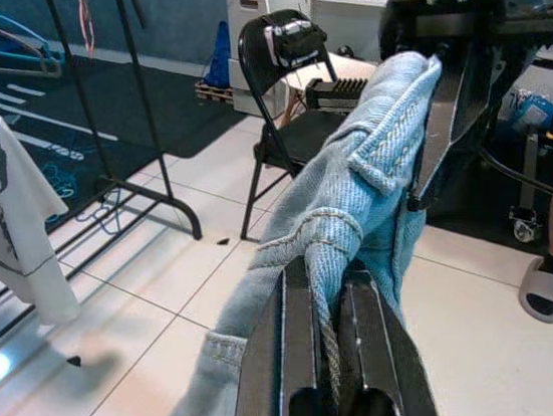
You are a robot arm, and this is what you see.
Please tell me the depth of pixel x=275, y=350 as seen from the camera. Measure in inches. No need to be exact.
3

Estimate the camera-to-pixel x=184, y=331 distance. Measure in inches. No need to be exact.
44

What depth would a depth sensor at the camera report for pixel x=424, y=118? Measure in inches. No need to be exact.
5

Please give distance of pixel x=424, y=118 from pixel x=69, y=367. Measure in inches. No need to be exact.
46

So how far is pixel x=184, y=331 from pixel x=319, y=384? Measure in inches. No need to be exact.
45

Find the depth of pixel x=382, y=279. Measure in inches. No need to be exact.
5

